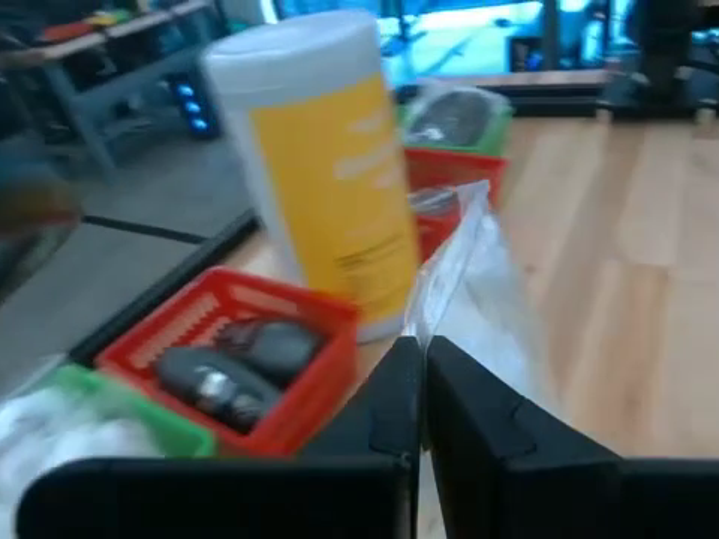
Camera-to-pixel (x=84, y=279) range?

approximately 2.47 m

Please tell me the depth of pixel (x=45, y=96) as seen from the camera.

approximately 3.46 m

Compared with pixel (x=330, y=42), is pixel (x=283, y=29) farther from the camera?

yes

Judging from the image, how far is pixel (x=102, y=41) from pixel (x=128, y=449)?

approximately 3.73 m

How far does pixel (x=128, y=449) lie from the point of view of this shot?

approximately 0.27 m

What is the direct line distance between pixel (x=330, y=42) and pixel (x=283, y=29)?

approximately 0.06 m

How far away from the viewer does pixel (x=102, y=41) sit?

approximately 3.26 m

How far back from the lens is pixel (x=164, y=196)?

approximately 3.07 m

